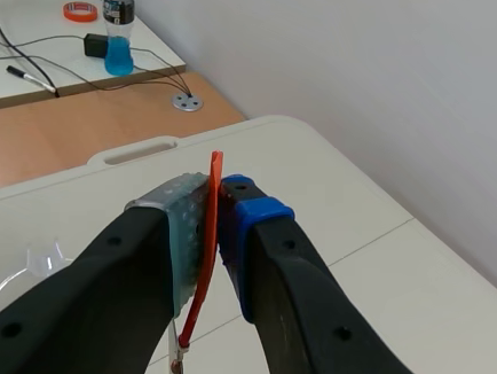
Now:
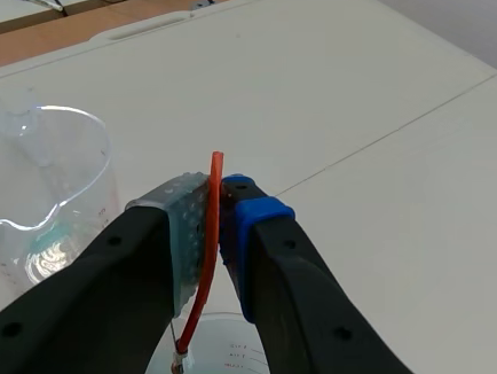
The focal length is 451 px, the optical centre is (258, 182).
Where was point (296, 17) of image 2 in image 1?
[260, 152]
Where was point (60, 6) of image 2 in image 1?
[53, 88]
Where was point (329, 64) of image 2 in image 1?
[282, 200]
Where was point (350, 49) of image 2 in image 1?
[301, 186]
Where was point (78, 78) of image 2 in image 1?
[80, 200]
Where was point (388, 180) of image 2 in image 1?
hidden
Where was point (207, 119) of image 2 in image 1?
hidden
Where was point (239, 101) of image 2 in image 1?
hidden
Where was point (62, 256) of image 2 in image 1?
hidden
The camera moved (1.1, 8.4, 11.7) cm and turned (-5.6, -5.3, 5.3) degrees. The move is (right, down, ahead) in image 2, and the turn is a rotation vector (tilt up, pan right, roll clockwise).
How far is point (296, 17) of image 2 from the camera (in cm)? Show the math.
In image 1: (260, 152)
Lens distortion: small
With the camera's turn undone = (260, 152) rotated by (5.6, 5.3, -5.3) degrees = (297, 105)
Shift in y = 105 - 17 = 88 px
Pixels from centre = 105 - 182 = -77 px
Depth = (focal length · move down - pixels from centre · move ahead) / shift = (451 · 8.4 - (-77) · 11.7) / 88 = (3788.4 - (-900.9)) / 88 = 4689.3 / 88 = 53.3 cm
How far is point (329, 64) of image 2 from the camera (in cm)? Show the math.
In image 1: (282, 200)
Lens distortion: small
With the camera's turn undone = (282, 200) rotated by (5.6, 5.3, -5.3) degrees = (324, 152)
Shift in y = 152 - 64 = 88 px
Pixels from centre = 152 - 182 = -30 px
Depth = (focal length · move down - pixels from centre · move ahead) / shift = (451 · 8.4 - (-30) · 11.7) / 88 = (3788.4 - (-351)) / 88 = 4139.4 / 88 = 47.0 cm
